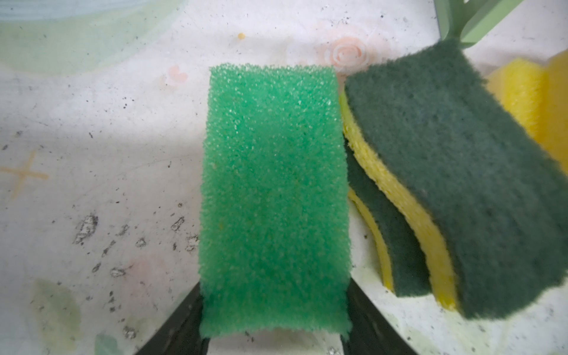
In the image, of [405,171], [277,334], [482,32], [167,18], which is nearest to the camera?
[405,171]

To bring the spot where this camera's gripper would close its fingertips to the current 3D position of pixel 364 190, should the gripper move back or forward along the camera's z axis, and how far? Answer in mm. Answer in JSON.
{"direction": "forward", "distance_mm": 19}

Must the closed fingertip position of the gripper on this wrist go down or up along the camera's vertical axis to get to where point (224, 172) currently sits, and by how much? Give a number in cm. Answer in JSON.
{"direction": "up", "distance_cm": 5.0}

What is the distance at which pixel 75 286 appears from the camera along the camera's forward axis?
0.395 ft

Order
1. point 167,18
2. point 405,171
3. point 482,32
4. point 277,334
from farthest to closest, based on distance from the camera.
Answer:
point 167,18, point 482,32, point 277,334, point 405,171

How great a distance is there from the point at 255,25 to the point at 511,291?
21.1 centimetres

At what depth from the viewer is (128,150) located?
0.141 metres

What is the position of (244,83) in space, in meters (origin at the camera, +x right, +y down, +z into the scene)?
(-0.016, -0.041, 0.101)

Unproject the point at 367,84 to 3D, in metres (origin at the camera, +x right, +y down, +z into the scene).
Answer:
(0.044, -0.039, 0.096)

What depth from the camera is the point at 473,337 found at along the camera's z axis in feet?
0.381

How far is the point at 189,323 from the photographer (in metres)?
0.067

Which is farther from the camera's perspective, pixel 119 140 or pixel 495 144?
pixel 119 140

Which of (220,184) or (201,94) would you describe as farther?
(201,94)

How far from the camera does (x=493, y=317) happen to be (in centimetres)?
7.6

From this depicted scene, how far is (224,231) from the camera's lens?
0.082 metres

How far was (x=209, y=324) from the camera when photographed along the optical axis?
0.074 metres

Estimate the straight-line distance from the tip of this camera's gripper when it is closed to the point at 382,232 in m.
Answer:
0.064

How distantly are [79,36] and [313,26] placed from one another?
19.2 cm

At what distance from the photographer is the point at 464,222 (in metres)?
0.082

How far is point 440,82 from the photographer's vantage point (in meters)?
0.097

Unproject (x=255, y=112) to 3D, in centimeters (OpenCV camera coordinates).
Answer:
(-1.1, -2.7, 9.7)

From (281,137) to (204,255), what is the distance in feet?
0.189

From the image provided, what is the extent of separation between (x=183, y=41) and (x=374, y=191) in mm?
178

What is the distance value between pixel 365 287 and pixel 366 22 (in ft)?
0.627

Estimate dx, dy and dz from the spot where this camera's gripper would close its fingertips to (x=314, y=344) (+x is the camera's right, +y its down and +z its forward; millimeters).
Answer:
(22, 42, 20)

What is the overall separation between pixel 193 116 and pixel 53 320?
0.142m

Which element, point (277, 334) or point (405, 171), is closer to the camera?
point (405, 171)
